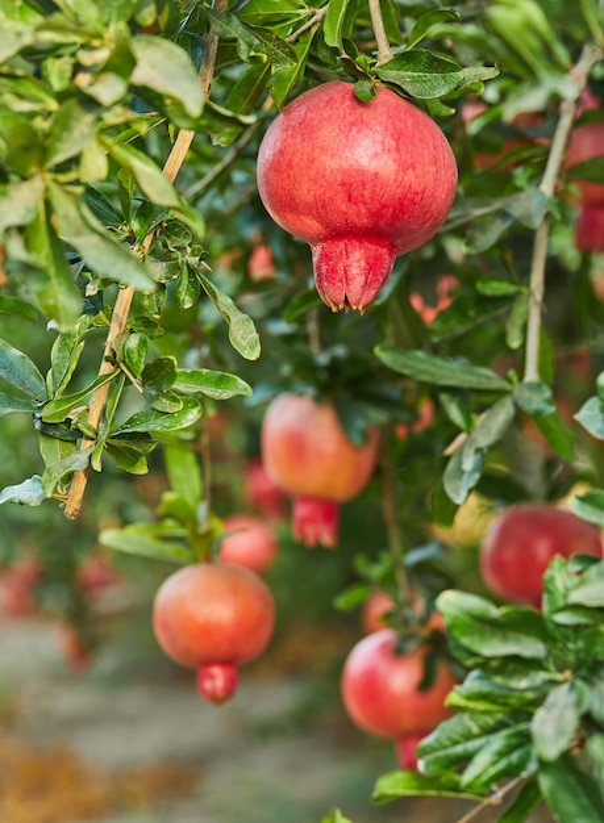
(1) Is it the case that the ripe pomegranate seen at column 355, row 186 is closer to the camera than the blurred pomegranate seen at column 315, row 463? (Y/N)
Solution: Y
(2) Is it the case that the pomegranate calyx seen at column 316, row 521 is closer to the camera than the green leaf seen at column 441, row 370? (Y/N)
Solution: N
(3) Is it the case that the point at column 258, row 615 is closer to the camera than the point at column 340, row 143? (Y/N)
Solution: N
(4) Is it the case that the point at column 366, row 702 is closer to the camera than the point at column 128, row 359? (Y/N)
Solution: N
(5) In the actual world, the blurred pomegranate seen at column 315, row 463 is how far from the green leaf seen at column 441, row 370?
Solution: Close to 26.3 cm.
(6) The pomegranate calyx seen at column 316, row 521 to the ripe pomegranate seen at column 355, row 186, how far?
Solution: The distance is about 50.0 cm.
